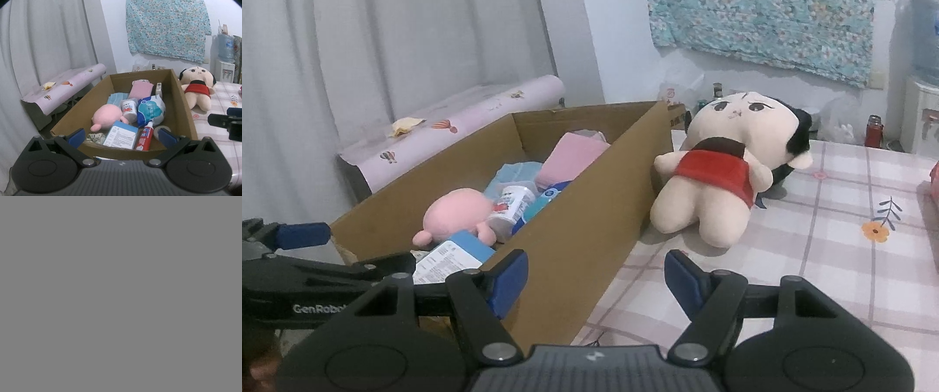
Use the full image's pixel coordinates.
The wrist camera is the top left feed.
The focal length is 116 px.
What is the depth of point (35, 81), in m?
0.937
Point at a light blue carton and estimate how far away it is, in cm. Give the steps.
Pixel: (121, 137)
Opposite edges: (108, 132), (135, 142)
Size in pixels = √((135 − 108)² + (142 − 132)²) = 29 px
True size ≈ 6.9 cm
Depth = focal length × true size ÷ size in pixels = 116 × 6.9 ÷ 29 = 27.6 cm
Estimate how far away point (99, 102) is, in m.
0.405
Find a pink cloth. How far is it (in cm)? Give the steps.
Pixel: (140, 90)
Opposite edges: (131, 87), (151, 92)
Size in pixels = √((151 − 131)² + (92 − 87)²) = 21 px
True size ≈ 7.8 cm
Depth = focal length × true size ÷ size in pixels = 116 × 7.8 ÷ 21 = 43.1 cm
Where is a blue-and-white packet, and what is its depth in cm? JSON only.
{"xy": [151, 111], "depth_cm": 32.1}
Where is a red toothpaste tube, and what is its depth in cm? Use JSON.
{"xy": [144, 137], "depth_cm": 26.6}
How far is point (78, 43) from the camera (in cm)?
125.7
